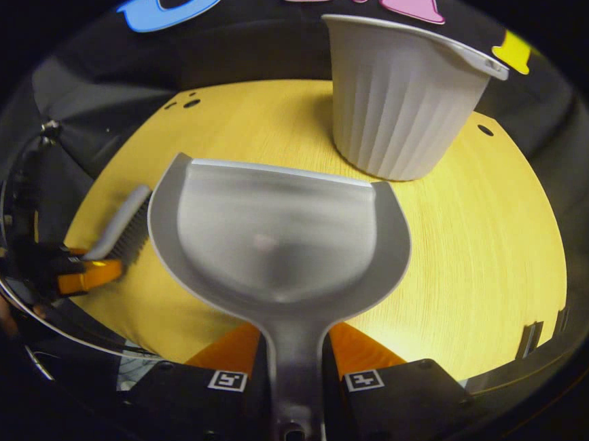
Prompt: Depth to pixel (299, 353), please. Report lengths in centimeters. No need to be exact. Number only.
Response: 10

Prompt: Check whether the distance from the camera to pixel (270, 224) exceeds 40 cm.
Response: No.

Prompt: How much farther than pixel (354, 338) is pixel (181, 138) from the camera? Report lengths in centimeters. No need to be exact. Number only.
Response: 31

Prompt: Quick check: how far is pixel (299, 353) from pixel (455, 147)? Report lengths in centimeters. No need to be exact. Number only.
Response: 47

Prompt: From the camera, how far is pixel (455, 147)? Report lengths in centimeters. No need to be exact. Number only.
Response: 33

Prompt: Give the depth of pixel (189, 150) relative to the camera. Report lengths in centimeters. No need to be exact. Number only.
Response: 39

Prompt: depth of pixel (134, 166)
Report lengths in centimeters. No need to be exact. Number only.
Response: 39

